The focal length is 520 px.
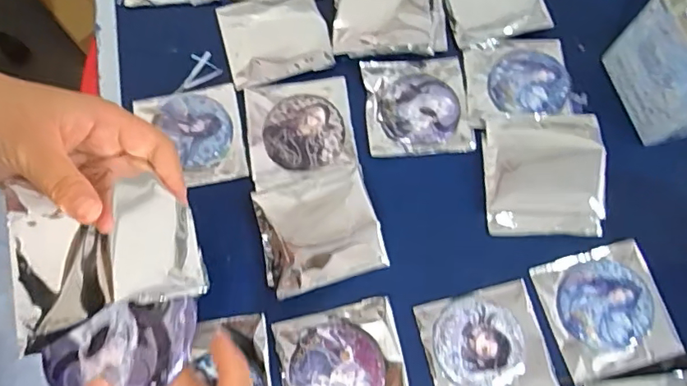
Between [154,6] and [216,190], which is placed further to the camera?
[154,6]

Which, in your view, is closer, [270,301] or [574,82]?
[270,301]

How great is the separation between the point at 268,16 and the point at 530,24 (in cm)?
26.1

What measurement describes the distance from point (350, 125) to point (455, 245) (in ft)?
0.470

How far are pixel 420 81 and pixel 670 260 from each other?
0.885 feet

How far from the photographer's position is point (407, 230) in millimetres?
454

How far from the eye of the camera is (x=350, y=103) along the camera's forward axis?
48.8cm

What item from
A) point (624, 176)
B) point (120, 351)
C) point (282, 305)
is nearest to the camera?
point (120, 351)

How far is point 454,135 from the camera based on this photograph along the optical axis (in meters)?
0.478

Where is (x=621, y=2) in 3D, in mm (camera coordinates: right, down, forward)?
(293, -201, 547)

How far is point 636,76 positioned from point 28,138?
1.551ft

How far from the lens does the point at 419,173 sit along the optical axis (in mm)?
468

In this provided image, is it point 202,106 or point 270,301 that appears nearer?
point 270,301

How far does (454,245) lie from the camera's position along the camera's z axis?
0.449 metres

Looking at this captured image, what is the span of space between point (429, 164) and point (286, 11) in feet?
0.699

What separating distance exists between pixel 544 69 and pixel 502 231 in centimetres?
16.7

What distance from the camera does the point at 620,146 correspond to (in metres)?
0.483

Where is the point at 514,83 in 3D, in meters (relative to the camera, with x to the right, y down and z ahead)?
(0.162, -0.104, 0.493)

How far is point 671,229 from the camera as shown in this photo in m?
0.456

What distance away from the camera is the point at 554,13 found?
20.47 inches

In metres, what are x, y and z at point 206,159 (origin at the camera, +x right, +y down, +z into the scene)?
(-0.122, -0.030, 0.463)

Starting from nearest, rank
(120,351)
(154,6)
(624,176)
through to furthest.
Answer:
(120,351) < (624,176) < (154,6)

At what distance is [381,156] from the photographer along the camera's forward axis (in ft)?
1.543
